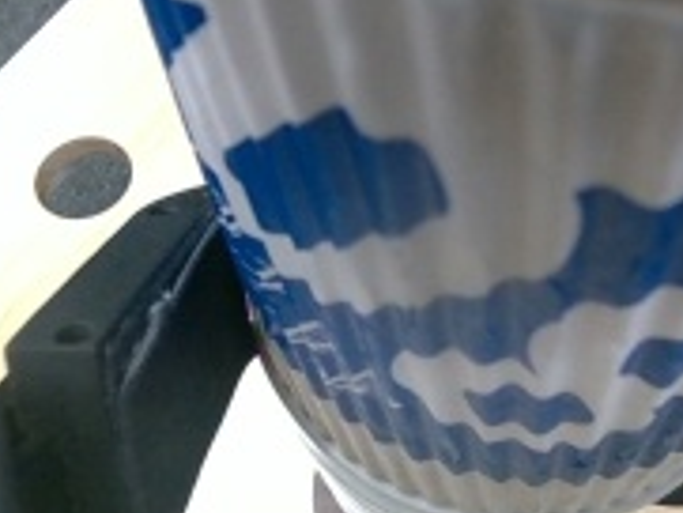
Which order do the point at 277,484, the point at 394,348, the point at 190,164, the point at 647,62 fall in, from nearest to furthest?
1. the point at 647,62
2. the point at 394,348
3. the point at 277,484
4. the point at 190,164

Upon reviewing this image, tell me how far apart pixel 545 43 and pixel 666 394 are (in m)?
0.04

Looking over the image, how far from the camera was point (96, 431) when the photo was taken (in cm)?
7.3

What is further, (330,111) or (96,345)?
(96,345)

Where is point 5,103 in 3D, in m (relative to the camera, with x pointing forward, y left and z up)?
(0.475, 0.186, 0.087)

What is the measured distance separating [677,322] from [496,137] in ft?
0.07

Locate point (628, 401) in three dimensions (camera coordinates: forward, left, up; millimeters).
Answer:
(65, -23, -12)

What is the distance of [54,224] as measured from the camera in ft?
1.45

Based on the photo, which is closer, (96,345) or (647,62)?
(647,62)

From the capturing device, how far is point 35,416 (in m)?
0.07

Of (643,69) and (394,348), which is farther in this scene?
(394,348)

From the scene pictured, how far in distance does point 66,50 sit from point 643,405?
0.48 metres

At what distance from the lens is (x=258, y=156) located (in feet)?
0.18

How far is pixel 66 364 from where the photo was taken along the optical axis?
0.07 m

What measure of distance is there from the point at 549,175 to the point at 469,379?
2.4cm

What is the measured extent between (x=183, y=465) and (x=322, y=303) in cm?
2.9

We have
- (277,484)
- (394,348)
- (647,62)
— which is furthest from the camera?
(277,484)

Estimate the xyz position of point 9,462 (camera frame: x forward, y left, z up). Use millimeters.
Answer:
(67, 25, -15)

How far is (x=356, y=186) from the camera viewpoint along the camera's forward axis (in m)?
0.05

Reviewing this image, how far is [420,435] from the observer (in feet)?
0.25

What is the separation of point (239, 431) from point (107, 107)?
0.656ft

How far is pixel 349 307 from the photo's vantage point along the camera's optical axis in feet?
0.21

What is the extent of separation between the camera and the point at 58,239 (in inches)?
17.24
